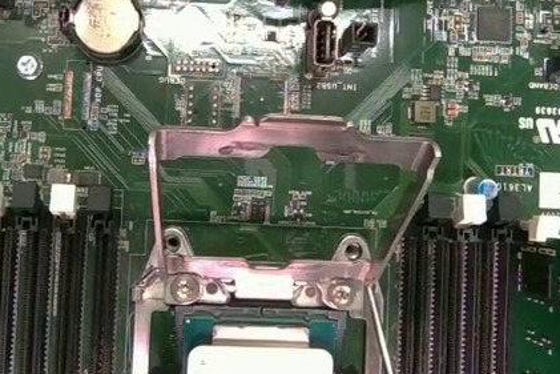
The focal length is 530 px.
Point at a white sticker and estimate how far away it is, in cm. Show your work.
Pixel: (559, 187)
Edge pixels: (559, 173), (559, 209)
Size in the image = 209 - 173 = 36 px
True size ≈ 1.1 cm
Distance = focal length × true size / size in the image = 530 × 1.1 / 36 = 16.2 cm
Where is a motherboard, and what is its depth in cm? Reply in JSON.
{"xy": [506, 230], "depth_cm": 15.1}
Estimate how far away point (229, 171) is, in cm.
16.3
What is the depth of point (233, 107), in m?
0.165
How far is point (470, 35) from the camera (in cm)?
16.9
